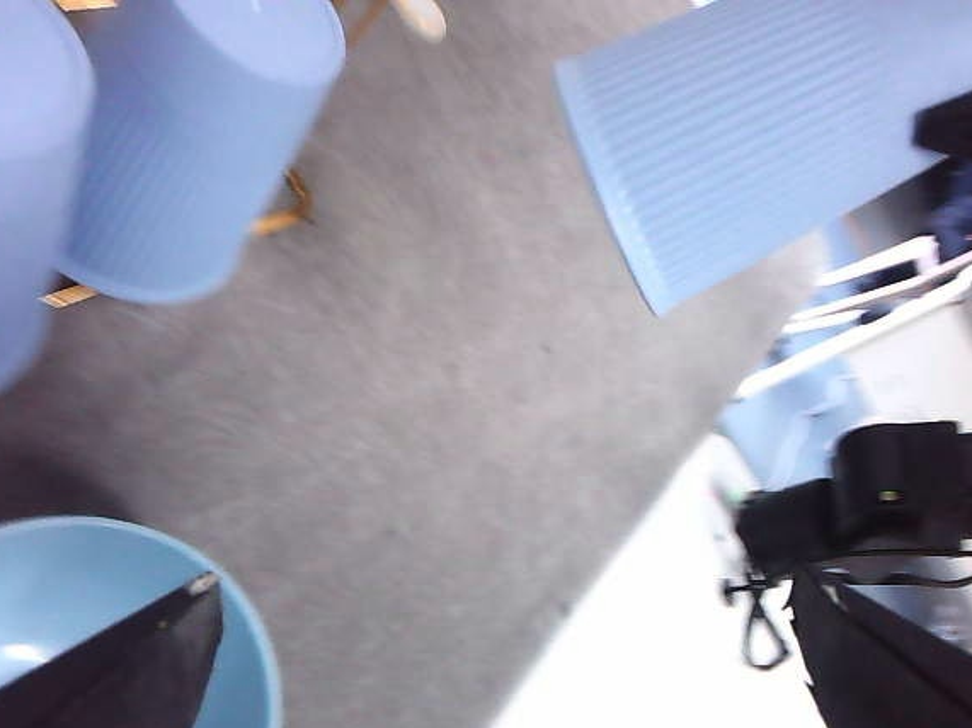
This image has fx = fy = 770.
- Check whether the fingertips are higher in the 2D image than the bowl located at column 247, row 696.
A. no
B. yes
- B
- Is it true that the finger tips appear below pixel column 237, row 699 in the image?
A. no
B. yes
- A
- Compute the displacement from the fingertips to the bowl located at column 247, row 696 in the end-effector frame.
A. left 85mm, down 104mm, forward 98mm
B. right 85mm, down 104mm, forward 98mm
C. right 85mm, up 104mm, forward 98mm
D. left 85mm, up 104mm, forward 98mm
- A
